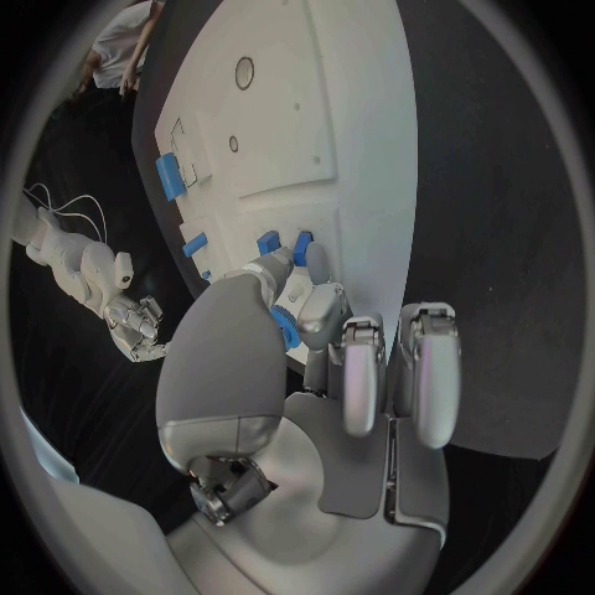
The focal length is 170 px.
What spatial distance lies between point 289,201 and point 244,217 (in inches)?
2.41

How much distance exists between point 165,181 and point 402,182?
29.1 centimetres

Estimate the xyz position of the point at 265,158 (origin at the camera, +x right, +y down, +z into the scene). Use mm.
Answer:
(-26, -85, 111)

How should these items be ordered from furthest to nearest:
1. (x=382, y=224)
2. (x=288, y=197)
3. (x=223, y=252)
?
1. (x=223, y=252)
2. (x=288, y=197)
3. (x=382, y=224)

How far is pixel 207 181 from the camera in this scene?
0.175 meters

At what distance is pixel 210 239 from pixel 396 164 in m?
0.239

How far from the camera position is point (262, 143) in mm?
105

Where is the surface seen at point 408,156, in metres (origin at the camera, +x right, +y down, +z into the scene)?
(0.059, -0.061, 0.068)

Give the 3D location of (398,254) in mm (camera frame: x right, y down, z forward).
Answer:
(66, -23, 102)

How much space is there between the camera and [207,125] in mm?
127

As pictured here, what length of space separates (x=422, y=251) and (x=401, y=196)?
0.108 feet

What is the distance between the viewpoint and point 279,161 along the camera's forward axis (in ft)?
0.350

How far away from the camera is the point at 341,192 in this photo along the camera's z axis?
10.2 cm

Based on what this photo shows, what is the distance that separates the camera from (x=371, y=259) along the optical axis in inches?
4.57

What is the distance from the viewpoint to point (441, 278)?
93mm

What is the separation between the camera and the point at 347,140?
0.081 m

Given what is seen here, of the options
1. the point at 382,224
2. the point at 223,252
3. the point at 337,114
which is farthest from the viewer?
the point at 223,252

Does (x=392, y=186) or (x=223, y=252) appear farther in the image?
(x=223, y=252)

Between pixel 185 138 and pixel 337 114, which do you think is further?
pixel 185 138

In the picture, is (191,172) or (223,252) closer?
(191,172)

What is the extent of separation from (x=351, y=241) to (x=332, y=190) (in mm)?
32

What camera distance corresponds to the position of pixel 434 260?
9.1 cm

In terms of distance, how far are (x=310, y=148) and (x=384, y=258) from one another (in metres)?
0.078
